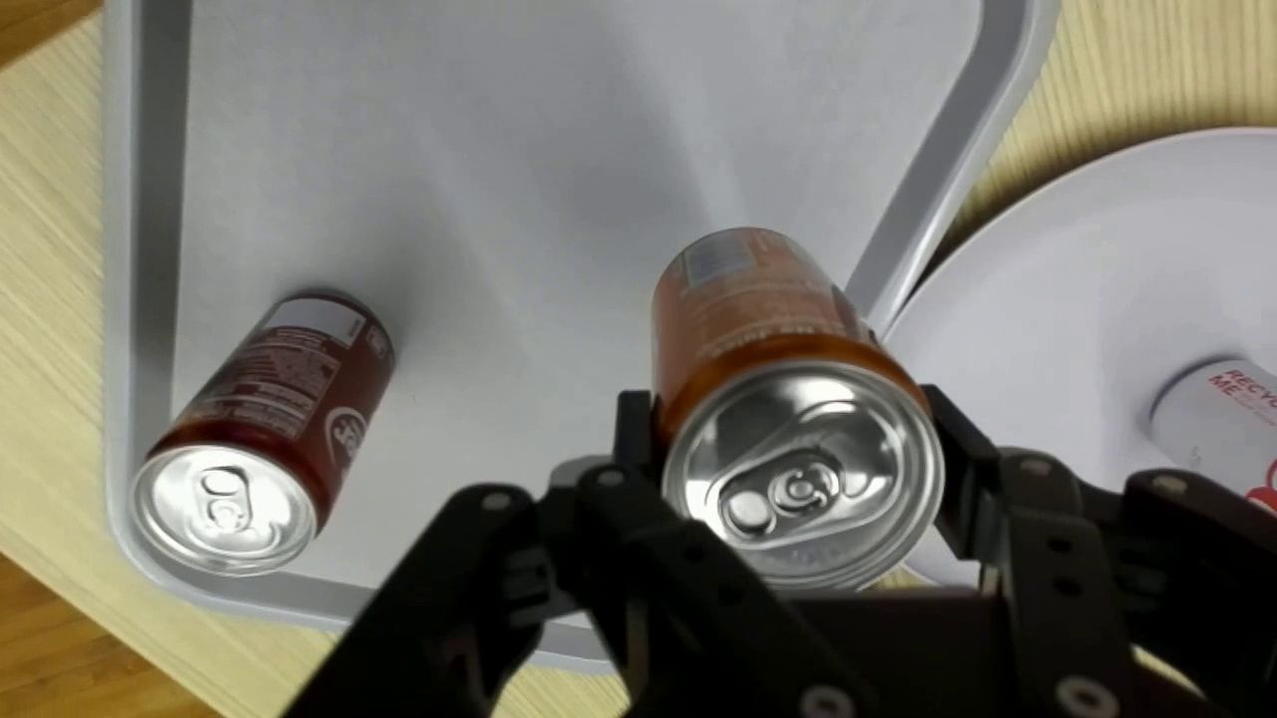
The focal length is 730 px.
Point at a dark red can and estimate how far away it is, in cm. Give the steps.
Position in the image: (283, 384)
Opposite edges: (179, 562), (374, 316)
Size in the image = √((374 - 179)² + (562 - 316)²) = 314 px
True size ≈ 11.3 cm
Depth = focal length · true size / size in the image = 730 · 11.3 / 314 = 26.3 cm
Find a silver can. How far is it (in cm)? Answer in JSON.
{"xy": [1221, 414], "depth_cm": 32.3}
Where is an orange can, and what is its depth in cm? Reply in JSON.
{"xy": [753, 299], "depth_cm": 16.1}
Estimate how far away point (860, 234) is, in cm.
30.4
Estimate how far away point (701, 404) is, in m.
0.138
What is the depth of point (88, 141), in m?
0.269
